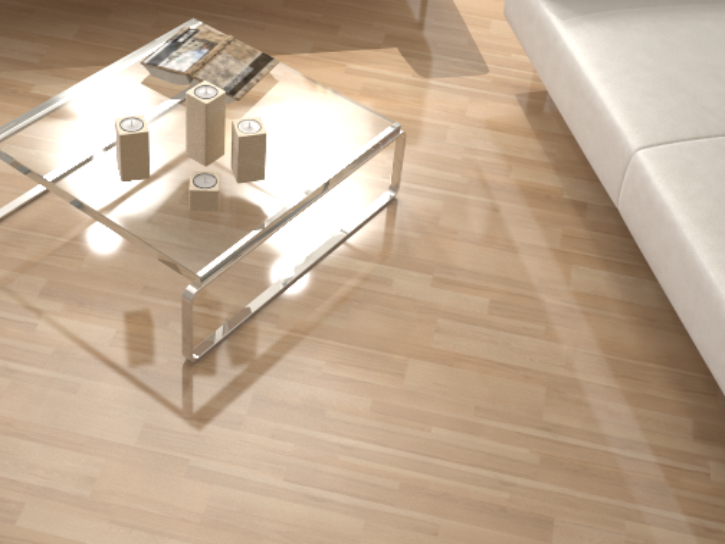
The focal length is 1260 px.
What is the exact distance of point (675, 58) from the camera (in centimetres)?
314

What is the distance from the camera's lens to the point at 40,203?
3150 mm

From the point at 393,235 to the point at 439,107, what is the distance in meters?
0.58

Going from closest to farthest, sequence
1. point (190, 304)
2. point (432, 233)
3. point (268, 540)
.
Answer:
point (268, 540)
point (190, 304)
point (432, 233)

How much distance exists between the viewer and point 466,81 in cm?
370

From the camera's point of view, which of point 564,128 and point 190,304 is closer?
point 190,304

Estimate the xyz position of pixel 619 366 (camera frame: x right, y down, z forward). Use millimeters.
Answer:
(585, 211, 2921)

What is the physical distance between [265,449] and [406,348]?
430 millimetres

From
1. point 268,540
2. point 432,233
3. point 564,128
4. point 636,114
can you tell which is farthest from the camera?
point 564,128

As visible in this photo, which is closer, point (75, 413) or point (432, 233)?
point (75, 413)

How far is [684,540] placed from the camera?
260 cm

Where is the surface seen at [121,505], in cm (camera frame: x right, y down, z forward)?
(-47, 46, 253)

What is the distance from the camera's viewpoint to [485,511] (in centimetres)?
260

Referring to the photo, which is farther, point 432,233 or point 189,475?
point 432,233

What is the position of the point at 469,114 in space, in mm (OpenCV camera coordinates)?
(306, -451, 3576)

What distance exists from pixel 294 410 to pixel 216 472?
23 centimetres

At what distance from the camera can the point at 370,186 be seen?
3.31 metres

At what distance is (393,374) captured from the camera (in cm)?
284

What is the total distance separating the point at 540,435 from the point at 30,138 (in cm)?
135

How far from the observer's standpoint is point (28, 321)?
9.39 feet

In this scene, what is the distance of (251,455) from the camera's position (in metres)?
2.65

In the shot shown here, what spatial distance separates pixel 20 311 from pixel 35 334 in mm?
82

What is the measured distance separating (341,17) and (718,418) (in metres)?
1.75
